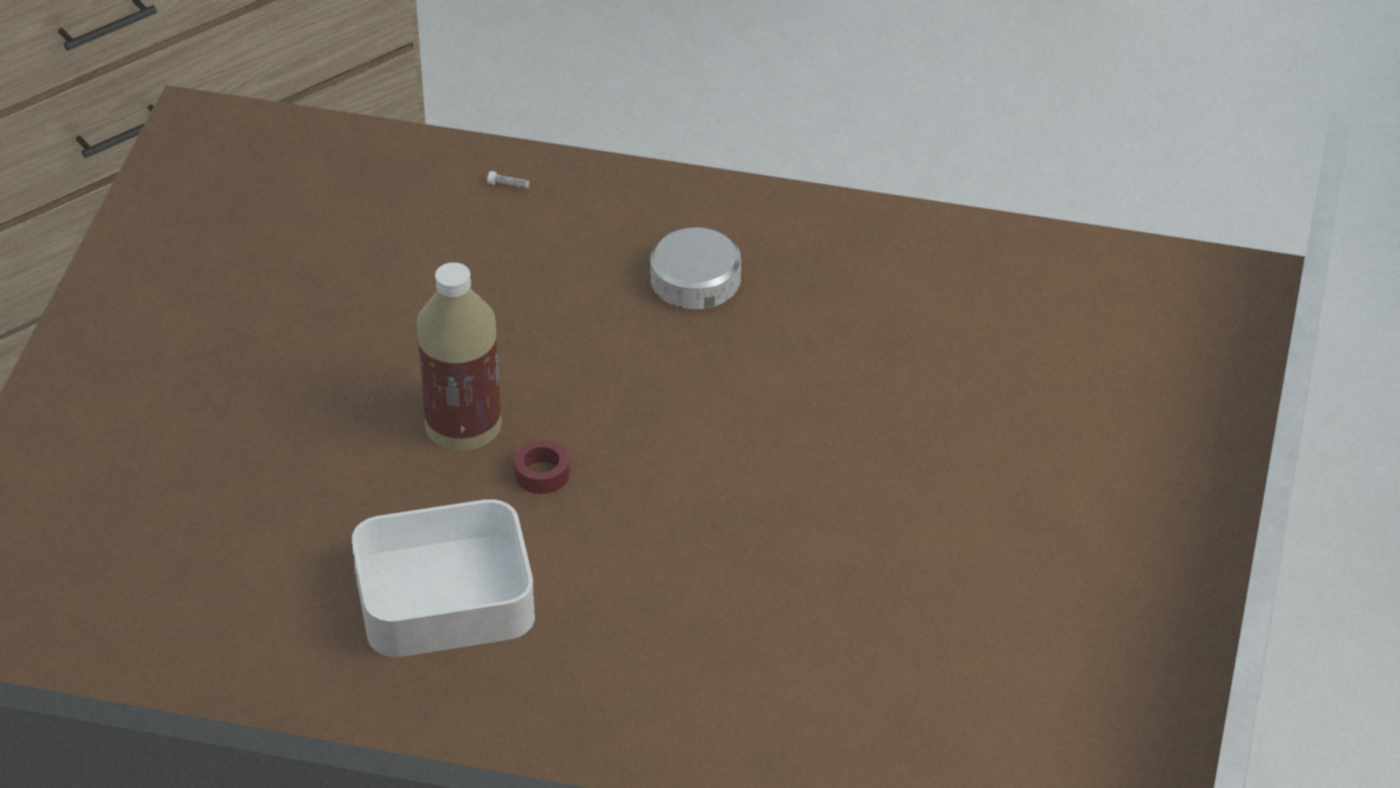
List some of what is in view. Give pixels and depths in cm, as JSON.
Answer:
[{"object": "bottle", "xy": [459, 363], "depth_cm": 315.1}]

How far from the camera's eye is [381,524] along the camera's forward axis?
3.109 metres

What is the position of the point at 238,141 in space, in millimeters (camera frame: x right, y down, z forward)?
(-456, -250, 3537)

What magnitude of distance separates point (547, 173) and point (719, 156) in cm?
144.2

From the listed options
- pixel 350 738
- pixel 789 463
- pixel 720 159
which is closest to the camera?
pixel 350 738

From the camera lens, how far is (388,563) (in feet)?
10.249

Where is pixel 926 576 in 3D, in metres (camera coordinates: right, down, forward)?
(0.197, 0.159, 3.114)

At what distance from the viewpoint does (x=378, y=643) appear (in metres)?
3.045

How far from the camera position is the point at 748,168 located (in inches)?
193.24

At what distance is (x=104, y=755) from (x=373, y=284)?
41.71 inches

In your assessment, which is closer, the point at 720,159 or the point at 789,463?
the point at 789,463

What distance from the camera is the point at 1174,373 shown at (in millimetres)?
3294

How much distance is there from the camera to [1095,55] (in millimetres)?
5080

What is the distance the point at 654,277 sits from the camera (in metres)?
3.358

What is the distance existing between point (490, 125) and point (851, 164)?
0.507m

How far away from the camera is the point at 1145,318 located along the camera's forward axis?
3347 millimetres

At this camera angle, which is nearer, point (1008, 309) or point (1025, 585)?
point (1025, 585)

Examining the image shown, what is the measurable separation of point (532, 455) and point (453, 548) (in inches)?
4.95
